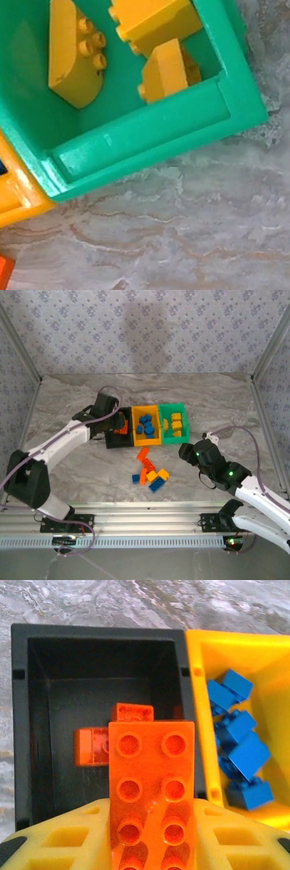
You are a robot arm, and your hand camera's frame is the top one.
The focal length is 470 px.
Measured from the camera, the point at <274, 249> is 8.7in away.
Of the point at <206, 1> and the point at <1, 288>, the camera is closer to the point at <206, 1>.
Looking through the camera, the point at <126, 17> is about 10.5in away.
The direct distance between the point at <52, 114> and the point at <1, 288> works out to 4.4in.
The point at <139, 262> lies at roughly 9.9in from the camera.
The straight-line distance between the point at <126, 17> and the point at <139, 262> is 5.3in.
distance from the point at <206, 1> to the point at <28, 255> is roughly 7.2in
